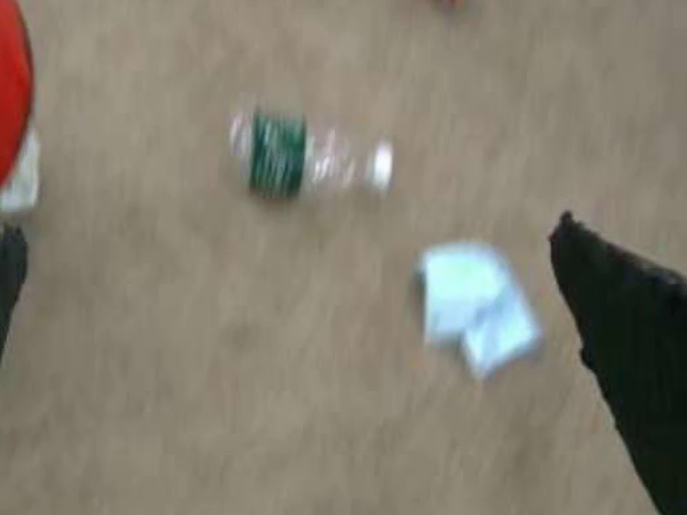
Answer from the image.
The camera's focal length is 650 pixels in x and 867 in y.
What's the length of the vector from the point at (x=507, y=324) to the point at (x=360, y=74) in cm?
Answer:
about 31.1 centimeters
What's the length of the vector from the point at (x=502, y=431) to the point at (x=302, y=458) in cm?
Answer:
about 18.6 centimeters
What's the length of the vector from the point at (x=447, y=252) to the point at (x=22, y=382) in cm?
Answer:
about 40.9 centimeters
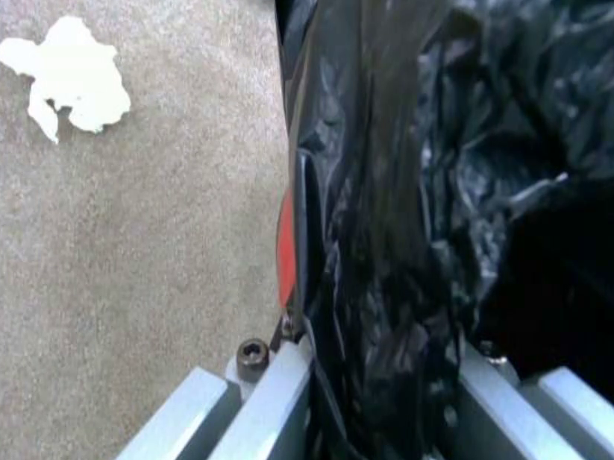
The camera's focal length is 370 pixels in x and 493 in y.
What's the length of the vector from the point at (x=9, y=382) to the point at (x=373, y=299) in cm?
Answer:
about 30.9 centimeters
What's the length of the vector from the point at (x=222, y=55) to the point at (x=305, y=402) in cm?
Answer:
about 39.6 centimeters
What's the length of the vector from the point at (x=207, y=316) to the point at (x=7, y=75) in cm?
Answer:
about 23.1 centimeters
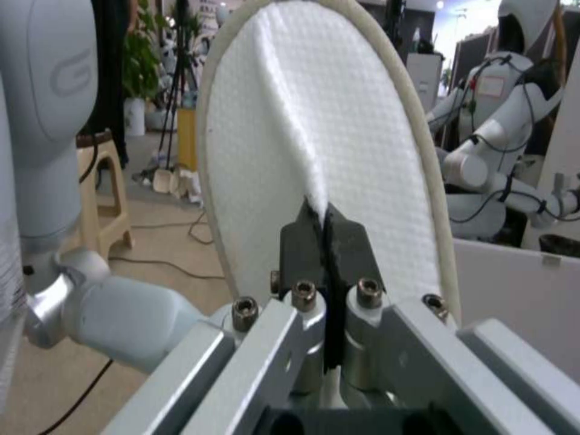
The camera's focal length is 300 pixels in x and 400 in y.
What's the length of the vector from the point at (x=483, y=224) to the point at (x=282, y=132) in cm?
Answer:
about 130.9 centimeters
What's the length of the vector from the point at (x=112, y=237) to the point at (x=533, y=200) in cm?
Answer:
about 182.2 centimeters
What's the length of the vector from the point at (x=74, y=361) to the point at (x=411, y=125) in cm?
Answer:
about 114.0 centimeters
